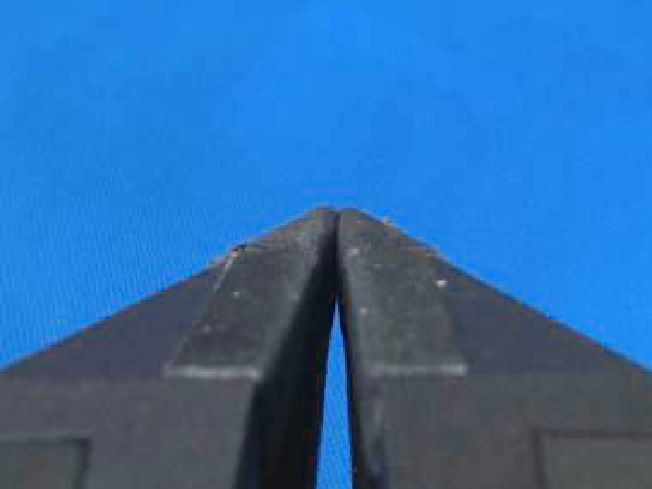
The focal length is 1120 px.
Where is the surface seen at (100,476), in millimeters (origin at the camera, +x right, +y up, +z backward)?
(-14, -14, -70)

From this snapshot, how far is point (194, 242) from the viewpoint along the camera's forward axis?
27.5 cm

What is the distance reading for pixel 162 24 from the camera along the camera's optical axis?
1.050ft

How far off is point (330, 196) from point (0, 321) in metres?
0.088

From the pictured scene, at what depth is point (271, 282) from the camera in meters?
0.112

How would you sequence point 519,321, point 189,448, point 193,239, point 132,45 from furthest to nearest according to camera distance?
point 132,45 → point 193,239 → point 519,321 → point 189,448

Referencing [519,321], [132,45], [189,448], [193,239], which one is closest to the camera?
[189,448]

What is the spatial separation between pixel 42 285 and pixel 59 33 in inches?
3.37

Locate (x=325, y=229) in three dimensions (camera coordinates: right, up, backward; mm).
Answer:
(0, 2, -144)

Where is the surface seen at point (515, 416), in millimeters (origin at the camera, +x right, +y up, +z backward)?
(13, -12, -75)

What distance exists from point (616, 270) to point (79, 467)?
0.237 m

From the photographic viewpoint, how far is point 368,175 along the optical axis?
0.970 feet

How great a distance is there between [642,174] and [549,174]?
28mm

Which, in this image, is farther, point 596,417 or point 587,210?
point 587,210

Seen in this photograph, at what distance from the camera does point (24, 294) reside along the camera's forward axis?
0.850 feet

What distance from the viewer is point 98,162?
286mm

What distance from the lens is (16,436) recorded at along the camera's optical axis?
0.240 ft

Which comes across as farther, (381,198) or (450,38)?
(450,38)

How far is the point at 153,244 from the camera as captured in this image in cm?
27.3

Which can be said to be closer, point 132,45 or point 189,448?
point 189,448

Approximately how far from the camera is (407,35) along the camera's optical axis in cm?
33.3
